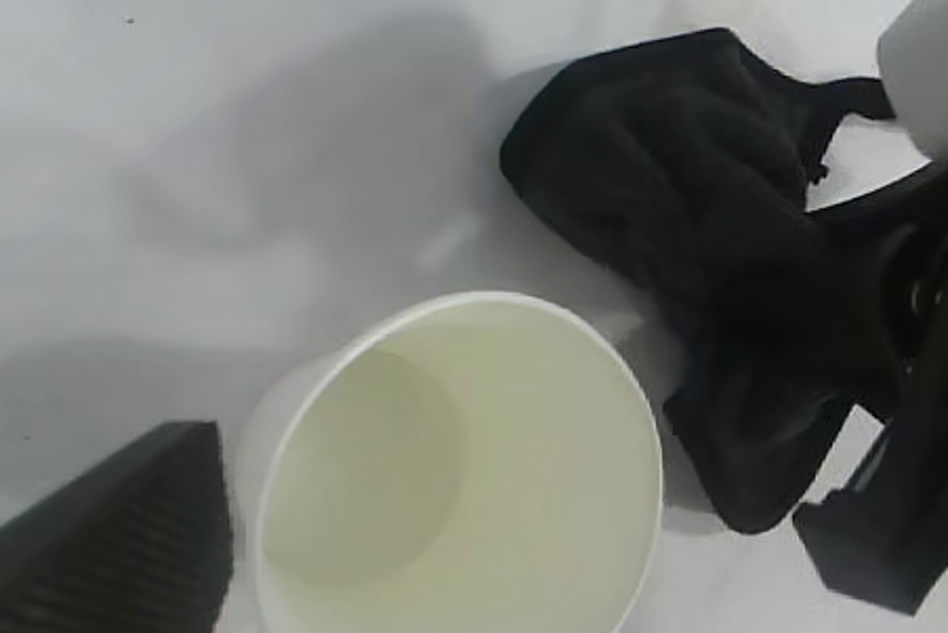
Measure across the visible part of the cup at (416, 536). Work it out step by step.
Real span ≈ 7.4 cm
Edges: (261, 614), (652, 419)
Span in the image = sqrt((652 - 261)^2 + (614 - 419)^2) = 437 px
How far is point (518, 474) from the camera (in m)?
0.238
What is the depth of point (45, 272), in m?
0.214
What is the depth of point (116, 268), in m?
0.220
